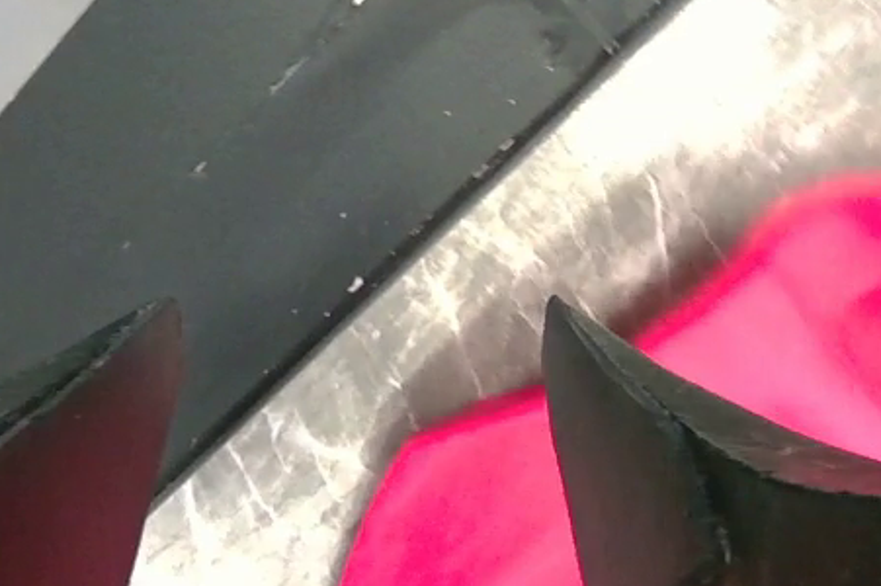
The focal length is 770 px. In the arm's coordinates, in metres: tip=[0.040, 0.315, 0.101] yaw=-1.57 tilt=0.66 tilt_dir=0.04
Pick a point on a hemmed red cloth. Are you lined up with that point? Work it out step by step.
Hemmed red cloth: pixel (844, 325)
Going straight down, the gripper lands at: (379, 223)
Offset right in the picture ≈ 0.135 m
Offset up in the picture ≈ -0.026 m
Picture right, in the arm's axes = (cos(yaw), sin(yaw)) = (cos(-1.57), sin(-1.57)) = (0.001, -1.000)
Picture up, in the arm's axes = (-sin(yaw), cos(yaw)) = (1.000, 0.001)
Move = offset right × picture right + offset up × picture up = 0.135 × (0.001, -1.000) + (-0.026) × (1.000, 0.001) = (-0.026, -0.135) m
Goal = tip + move = (0.040, 0.315) + (-0.026, -0.135) = (0.014, 0.180) m
Distance to move = √((-0.026)² + (-0.135)²) = 0.137 m
Lined up (within 0.02 m)? 0.137 ≥ 0.02, so no
